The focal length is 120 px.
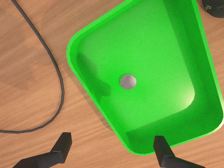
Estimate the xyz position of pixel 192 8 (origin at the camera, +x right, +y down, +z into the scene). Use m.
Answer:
(0.069, -0.065, 0.105)

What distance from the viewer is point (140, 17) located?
0.130m

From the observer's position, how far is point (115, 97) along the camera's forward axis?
16.6cm

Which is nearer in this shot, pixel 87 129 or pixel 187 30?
pixel 187 30

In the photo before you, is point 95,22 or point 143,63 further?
point 143,63

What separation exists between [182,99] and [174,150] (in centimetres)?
9.6

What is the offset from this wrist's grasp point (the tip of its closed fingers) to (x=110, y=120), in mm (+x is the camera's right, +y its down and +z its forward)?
(-3, -12, 24)

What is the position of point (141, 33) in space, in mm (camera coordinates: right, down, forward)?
(32, -56, 135)

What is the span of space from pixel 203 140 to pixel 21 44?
0.948ft

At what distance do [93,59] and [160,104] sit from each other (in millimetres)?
108

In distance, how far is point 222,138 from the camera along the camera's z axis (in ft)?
0.616

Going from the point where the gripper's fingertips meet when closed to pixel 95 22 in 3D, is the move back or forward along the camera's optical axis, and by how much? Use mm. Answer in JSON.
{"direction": "back", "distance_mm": 17}

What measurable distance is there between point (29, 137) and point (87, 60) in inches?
6.66

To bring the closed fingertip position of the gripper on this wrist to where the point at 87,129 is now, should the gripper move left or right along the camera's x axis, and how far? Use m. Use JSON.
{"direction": "left", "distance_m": 0.038}

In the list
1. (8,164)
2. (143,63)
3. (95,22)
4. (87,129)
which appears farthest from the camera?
(8,164)

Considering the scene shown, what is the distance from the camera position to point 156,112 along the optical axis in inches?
6.76

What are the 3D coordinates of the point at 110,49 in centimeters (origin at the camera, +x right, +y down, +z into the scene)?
(-0.2, -4.0, 14.3)

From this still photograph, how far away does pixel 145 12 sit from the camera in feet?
0.418

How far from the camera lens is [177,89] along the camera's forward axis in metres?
0.158

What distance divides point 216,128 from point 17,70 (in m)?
0.261

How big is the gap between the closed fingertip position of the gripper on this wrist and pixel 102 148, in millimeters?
94

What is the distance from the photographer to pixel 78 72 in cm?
13.3

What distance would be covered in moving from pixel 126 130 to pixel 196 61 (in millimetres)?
130

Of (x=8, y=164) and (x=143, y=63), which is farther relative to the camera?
(x=8, y=164)

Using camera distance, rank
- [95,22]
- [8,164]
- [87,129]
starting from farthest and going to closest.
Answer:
[8,164]
[87,129]
[95,22]

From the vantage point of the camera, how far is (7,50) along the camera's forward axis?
152 mm

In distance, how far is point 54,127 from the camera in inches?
7.62
